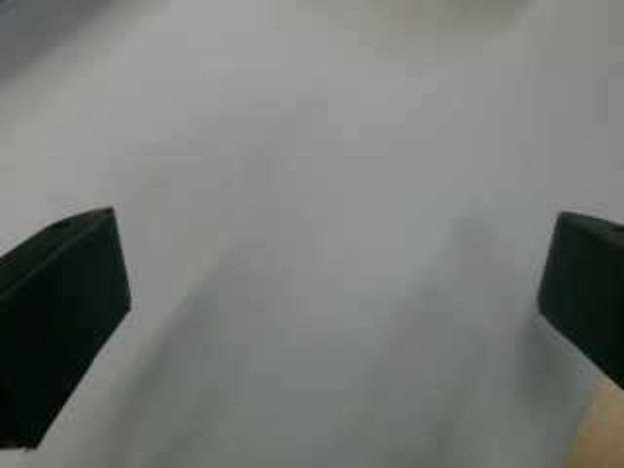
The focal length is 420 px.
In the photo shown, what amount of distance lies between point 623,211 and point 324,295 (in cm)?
9.0

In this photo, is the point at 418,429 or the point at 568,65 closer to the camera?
the point at 418,429

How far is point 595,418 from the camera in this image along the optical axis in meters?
0.101

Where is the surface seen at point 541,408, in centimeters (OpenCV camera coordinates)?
(5.5, 4.2, 10.2)

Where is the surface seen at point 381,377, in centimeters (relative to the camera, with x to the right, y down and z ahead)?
(1.7, 3.6, 10.6)

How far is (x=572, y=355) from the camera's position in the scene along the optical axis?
107 millimetres

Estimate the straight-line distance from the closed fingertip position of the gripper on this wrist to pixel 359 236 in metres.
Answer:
0.013

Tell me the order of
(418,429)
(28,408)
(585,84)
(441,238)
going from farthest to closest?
(585,84), (441,238), (418,429), (28,408)

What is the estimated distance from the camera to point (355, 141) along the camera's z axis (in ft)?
0.448

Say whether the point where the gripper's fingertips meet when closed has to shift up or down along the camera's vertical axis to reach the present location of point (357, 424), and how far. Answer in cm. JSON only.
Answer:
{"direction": "down", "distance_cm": 3.9}

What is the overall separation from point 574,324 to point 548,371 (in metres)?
0.031

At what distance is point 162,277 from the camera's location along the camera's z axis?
11.8 cm

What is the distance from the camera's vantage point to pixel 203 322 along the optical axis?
0.113m

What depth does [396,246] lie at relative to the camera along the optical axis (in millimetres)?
121

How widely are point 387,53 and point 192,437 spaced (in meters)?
0.137

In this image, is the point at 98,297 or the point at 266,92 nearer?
the point at 98,297

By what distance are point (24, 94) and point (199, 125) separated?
68 millimetres

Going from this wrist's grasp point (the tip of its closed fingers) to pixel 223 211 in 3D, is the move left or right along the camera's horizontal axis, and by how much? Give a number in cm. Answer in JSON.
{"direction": "left", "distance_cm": 3.5}

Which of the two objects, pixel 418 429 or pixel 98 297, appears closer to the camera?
pixel 98 297

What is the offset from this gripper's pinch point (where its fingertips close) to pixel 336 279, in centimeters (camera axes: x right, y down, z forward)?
(-0.1, 0.6, 0.5)

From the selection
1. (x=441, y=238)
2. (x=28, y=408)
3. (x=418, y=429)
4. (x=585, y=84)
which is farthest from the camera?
(x=585, y=84)

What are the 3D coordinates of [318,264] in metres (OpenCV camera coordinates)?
(0.002, 0.009, 0.119)

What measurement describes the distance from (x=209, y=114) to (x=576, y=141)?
0.392 ft

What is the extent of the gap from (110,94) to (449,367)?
14.1cm

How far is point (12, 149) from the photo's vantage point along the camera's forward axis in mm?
139

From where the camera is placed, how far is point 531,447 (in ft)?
0.323

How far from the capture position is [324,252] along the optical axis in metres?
0.121
